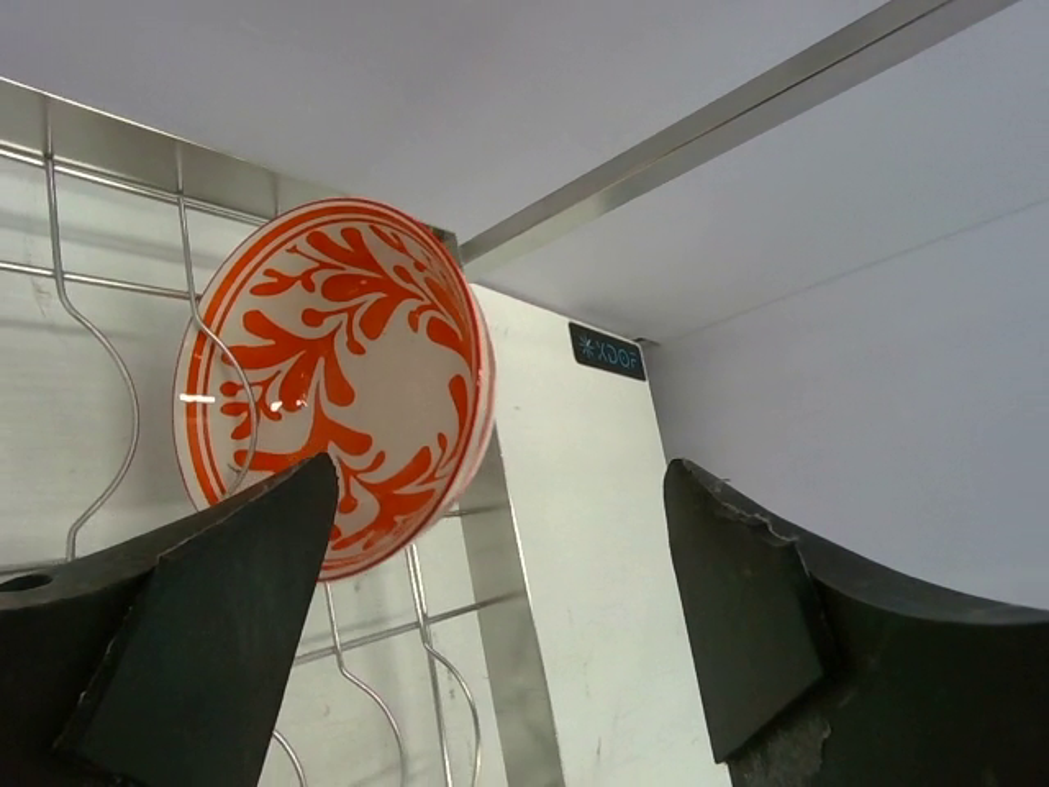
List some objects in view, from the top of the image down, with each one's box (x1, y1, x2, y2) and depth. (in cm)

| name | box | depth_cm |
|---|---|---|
| metal wire dish rack | [0, 82, 562, 787] | 30.1 |
| orange and white bowl | [174, 198, 495, 580] | 23.6 |

